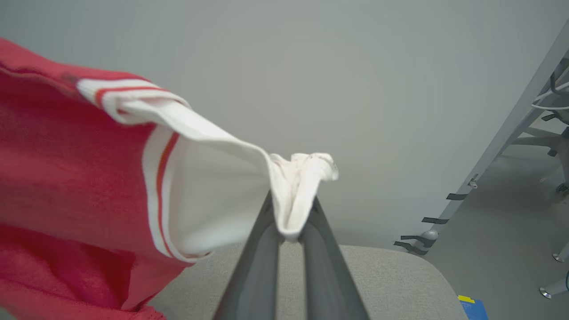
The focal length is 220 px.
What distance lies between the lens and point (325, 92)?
40.0cm

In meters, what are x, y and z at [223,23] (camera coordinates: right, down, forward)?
(-0.093, -0.209, 0.332)

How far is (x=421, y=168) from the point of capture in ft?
1.574

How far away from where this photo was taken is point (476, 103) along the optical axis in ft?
1.256

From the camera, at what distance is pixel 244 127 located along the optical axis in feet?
1.502

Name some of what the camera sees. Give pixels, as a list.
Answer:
- slanted frame leg (507, 133)

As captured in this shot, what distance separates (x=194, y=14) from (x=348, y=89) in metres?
0.279

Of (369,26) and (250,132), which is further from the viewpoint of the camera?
(250,132)

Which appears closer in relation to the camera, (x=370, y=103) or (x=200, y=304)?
(x=200, y=304)

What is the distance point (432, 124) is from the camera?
41.8cm

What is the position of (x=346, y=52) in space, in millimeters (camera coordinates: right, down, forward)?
(101, -172, 350)

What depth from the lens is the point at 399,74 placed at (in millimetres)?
364

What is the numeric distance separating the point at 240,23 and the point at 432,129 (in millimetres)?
401

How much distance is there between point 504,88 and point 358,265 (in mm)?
402

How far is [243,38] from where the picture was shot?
34.8cm

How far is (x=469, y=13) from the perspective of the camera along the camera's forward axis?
1.003 feet

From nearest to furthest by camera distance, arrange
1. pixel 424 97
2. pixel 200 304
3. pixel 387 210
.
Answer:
pixel 200 304
pixel 424 97
pixel 387 210

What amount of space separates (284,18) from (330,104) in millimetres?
166
